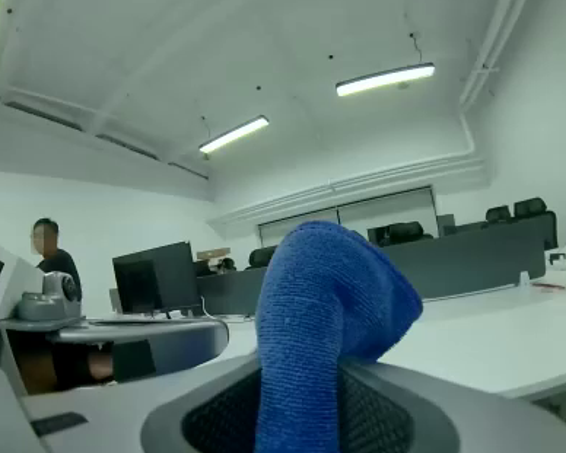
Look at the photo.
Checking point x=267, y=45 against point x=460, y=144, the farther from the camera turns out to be point x=460, y=144.
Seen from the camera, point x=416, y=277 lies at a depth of 0.75 m.
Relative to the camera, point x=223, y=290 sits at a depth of 1.17 m.
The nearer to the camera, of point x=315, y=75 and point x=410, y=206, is point x=315, y=75.
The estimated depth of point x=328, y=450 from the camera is 0.07 m.
